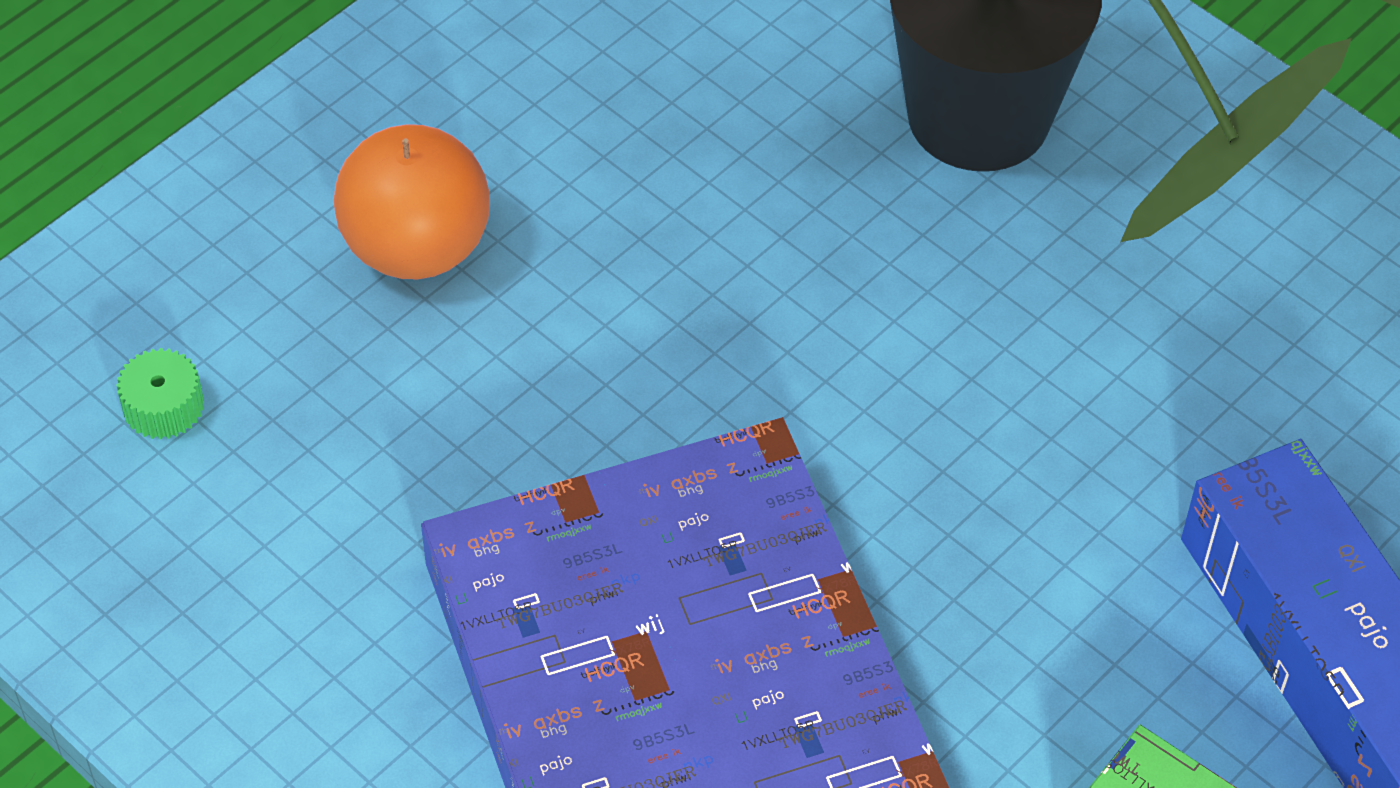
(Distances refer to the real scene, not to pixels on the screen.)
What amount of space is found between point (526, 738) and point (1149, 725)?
0.242 m

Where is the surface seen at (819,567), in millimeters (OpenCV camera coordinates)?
(46, 67, 1178)

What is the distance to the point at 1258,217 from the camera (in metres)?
1.319

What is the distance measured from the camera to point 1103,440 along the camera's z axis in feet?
4.105

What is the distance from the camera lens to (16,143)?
90.89 inches

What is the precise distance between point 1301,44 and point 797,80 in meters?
1.112

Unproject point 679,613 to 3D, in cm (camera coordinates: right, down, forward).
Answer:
(-0.8, 8.4, 116.5)

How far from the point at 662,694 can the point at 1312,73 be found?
0.333 m

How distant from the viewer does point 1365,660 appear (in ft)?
3.745

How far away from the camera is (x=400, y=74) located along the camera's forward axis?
136.0 cm

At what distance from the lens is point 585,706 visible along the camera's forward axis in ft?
3.746

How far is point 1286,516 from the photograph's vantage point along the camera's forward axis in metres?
1.178

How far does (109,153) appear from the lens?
2.304 m

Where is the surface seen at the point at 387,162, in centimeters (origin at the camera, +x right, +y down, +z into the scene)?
(-12.9, -9.6, 125.5)

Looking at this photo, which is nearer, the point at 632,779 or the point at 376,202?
the point at 632,779

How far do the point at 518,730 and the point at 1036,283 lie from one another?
1.041ft

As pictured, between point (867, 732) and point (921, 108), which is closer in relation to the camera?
point (867, 732)

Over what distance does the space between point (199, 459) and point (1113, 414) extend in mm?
377

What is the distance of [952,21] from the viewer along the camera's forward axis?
1.273m

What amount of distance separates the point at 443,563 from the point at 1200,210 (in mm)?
377
